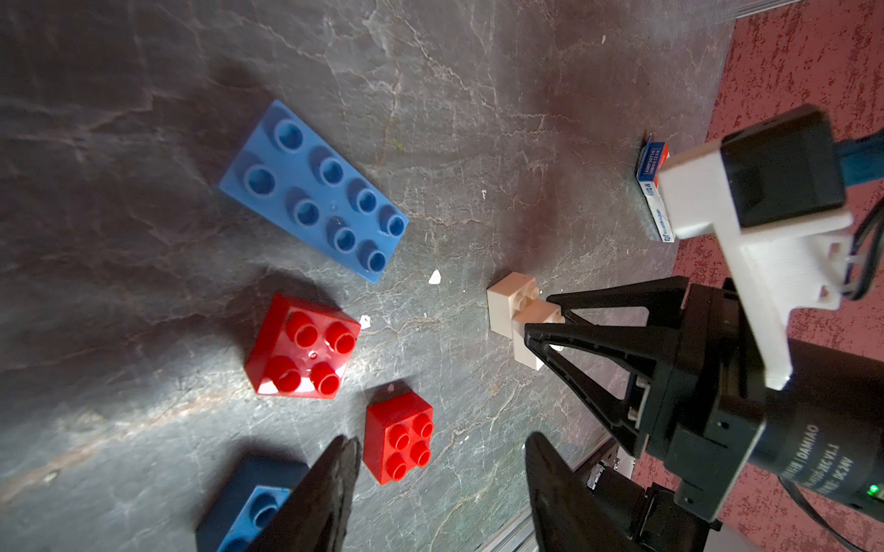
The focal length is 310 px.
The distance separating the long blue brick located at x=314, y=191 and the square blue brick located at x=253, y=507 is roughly 11 centimetres.
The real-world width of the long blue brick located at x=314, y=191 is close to 3 centimetres.
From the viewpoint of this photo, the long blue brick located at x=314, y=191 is 11 centimetres away.
